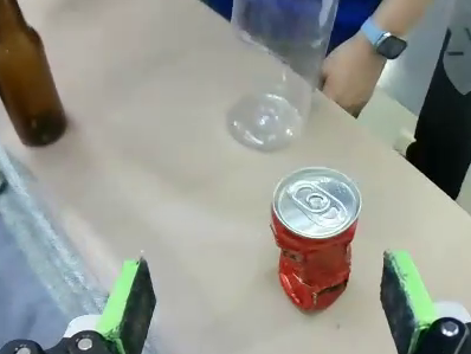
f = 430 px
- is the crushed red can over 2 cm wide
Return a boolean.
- True
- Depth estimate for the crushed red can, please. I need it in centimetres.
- Around 22.8 cm.
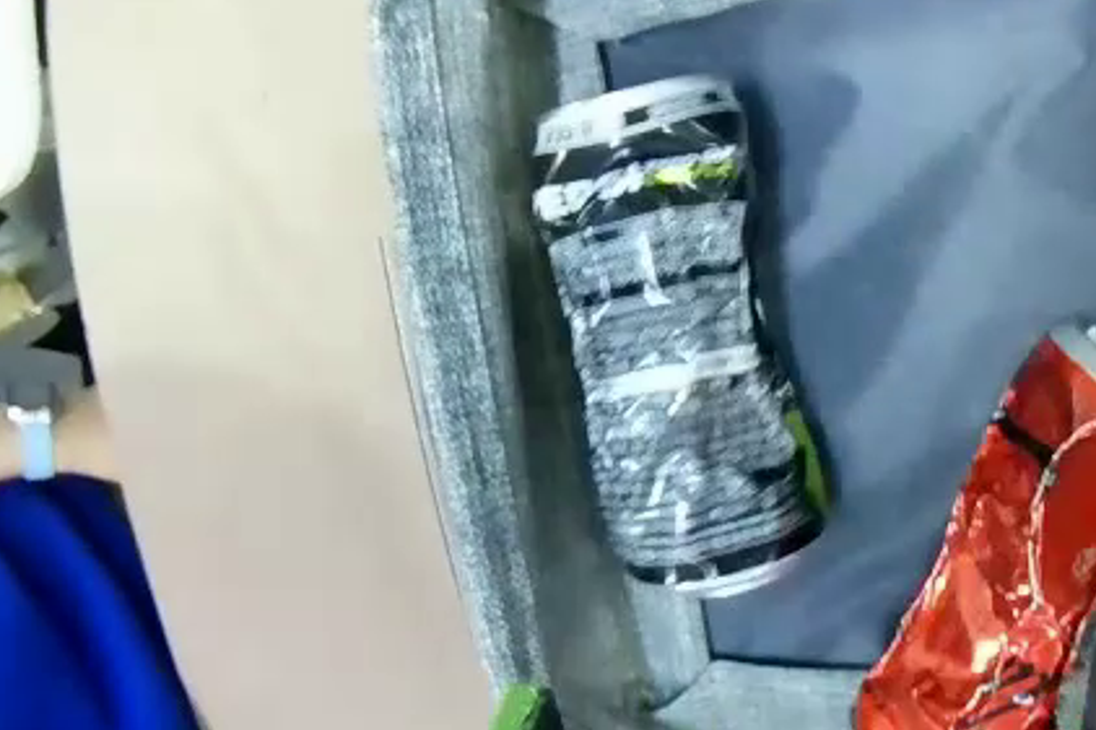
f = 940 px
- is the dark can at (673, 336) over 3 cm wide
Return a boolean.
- True
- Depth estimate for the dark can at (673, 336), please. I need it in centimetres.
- Around 24.1 cm.
